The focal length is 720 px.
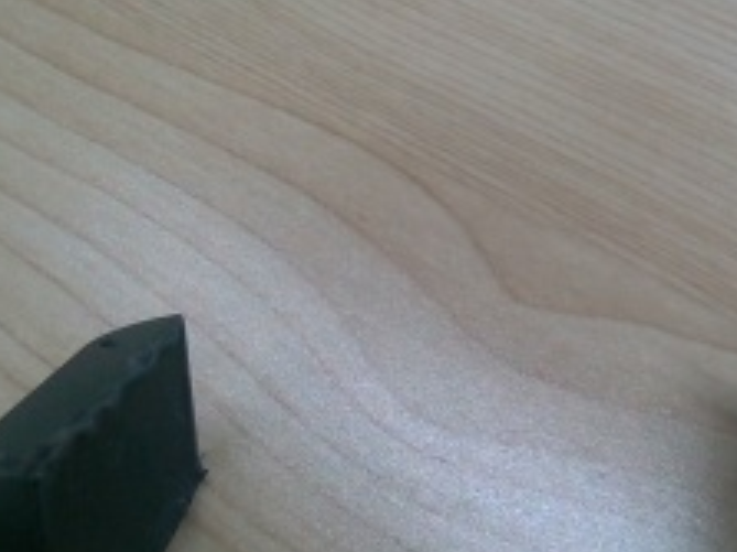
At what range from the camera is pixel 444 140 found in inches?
5.16

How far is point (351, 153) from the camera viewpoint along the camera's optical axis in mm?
131

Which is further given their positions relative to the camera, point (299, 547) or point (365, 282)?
point (365, 282)

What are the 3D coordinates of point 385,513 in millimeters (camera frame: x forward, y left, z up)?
(98, -2, -33)

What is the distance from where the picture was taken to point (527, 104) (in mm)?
135

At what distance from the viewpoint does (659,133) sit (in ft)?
0.424

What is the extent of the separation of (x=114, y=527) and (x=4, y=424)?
1.4 cm

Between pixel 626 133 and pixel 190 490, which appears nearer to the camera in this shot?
pixel 190 490

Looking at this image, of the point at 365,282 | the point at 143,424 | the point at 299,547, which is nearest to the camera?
the point at 143,424

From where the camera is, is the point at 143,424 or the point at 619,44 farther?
the point at 619,44

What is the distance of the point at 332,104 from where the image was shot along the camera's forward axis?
137 millimetres

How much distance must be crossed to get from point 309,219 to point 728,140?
7.7 centimetres

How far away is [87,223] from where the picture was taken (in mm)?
126

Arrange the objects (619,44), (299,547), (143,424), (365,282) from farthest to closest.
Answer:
(619,44), (365,282), (299,547), (143,424)

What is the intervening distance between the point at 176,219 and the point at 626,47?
0.092m

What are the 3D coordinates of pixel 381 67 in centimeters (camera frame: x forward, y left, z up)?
(14.1, -0.3, 4.0)

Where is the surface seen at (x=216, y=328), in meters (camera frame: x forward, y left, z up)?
(0.114, 0.024, -0.008)

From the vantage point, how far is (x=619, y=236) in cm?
11.9

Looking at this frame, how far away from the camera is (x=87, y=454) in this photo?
66 millimetres

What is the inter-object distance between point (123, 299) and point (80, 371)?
44mm

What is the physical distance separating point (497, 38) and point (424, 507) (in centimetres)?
9.3

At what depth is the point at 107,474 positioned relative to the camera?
0.069 m

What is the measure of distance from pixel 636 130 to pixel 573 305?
0.039m
